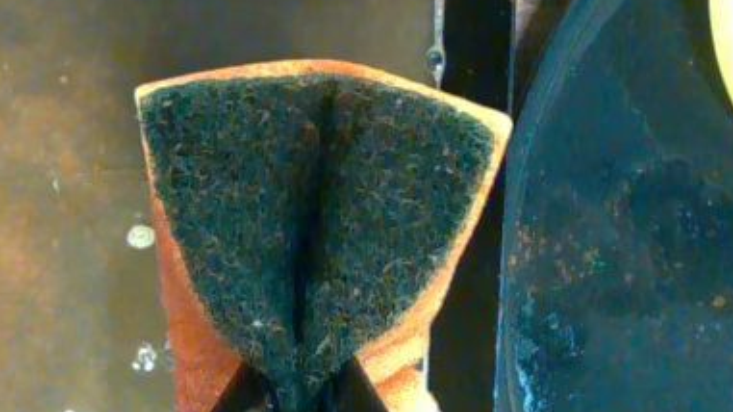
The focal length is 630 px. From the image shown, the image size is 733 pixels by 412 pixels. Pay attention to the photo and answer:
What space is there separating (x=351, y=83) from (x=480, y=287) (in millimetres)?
129

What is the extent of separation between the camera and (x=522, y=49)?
0.225m

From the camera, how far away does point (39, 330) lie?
186mm

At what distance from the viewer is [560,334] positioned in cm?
23.4

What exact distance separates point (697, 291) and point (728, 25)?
0.317ft

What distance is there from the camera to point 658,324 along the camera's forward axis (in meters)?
0.245

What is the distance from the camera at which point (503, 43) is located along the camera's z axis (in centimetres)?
18.9

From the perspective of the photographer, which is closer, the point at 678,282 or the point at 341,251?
the point at 341,251

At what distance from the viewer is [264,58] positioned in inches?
7.85

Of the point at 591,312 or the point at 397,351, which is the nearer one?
the point at 397,351

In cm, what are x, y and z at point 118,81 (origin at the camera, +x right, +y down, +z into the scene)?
(-7.8, -3.9, 18.7)

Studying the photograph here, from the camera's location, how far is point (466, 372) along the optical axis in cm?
20.8

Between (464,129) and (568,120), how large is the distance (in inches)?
6.12

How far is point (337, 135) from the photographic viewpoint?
0.087 meters

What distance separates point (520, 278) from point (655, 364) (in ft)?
0.210

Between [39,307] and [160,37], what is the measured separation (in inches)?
3.63

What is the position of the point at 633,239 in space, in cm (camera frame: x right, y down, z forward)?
(9.6, 1.2, 24.0)

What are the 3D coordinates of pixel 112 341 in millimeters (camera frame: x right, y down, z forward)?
(-80, 43, 192)

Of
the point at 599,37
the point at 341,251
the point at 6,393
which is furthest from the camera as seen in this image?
the point at 599,37

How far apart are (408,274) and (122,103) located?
13.7cm

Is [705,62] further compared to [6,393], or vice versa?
[705,62]

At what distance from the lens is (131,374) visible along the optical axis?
0.194 metres

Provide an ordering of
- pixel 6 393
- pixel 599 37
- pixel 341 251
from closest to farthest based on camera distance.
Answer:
pixel 341 251 < pixel 6 393 < pixel 599 37
